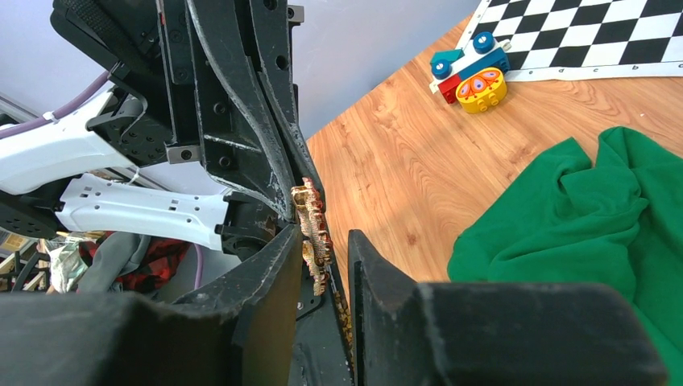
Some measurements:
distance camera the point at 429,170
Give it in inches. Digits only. 19.4
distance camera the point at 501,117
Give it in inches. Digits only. 18.2
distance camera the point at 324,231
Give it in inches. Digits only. 5.3
